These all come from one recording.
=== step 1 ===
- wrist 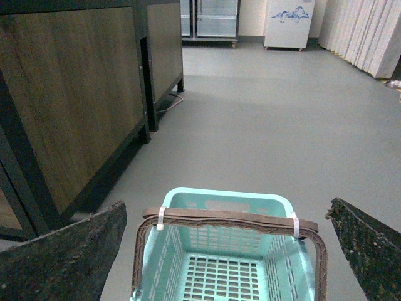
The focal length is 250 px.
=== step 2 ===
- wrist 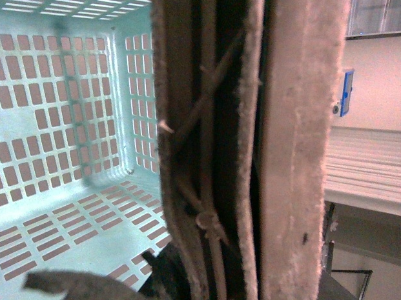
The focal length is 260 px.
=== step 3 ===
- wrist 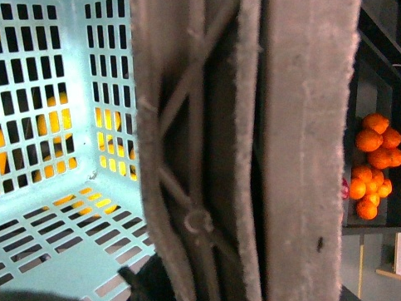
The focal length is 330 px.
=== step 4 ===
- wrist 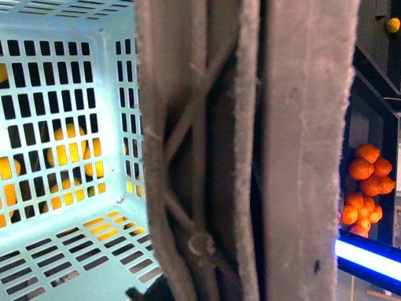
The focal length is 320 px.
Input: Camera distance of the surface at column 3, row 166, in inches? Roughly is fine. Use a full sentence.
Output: The surface at column 3, row 166 is at a depth of 11 in.
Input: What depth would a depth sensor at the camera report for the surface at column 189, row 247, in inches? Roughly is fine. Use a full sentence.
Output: Measured from the camera, the surface at column 189, row 247 is 3 in away.
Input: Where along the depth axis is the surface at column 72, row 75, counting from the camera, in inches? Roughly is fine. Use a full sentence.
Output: The surface at column 72, row 75 has a depth from the camera of 12 in.
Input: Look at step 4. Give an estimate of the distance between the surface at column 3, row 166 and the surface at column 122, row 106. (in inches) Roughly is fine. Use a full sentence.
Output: The distance of the surface at column 3, row 166 from the surface at column 122, row 106 is about 5 in.
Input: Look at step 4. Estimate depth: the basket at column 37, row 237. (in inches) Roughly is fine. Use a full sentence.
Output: The range from the camera to the basket at column 37, row 237 is 12 in.
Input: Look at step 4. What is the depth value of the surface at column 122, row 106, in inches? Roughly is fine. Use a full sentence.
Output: The distance between the lens and the surface at column 122, row 106 is 13 in.
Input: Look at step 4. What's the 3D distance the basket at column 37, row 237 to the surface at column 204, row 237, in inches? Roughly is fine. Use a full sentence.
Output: The estimated distance from the surface at column 204, row 237 to the basket at column 37, row 237 is 12 in.
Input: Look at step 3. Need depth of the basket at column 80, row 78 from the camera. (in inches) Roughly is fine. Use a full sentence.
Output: In camera coordinates, the basket at column 80, row 78 has a depth of 13 in.
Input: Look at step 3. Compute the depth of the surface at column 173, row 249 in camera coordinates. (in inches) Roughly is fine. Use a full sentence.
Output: The range from the camera to the surface at column 173, row 249 is 3 in.
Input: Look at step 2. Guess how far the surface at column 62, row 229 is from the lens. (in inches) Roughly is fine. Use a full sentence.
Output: The camera is separated from the surface at column 62, row 229 by 11 in.
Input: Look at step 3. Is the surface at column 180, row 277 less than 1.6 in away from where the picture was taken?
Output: no
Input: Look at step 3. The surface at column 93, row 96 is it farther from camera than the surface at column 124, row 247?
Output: yes
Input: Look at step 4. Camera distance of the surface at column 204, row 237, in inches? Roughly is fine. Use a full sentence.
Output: The camera sees the surface at column 204, row 237 at a depth of 3 in.
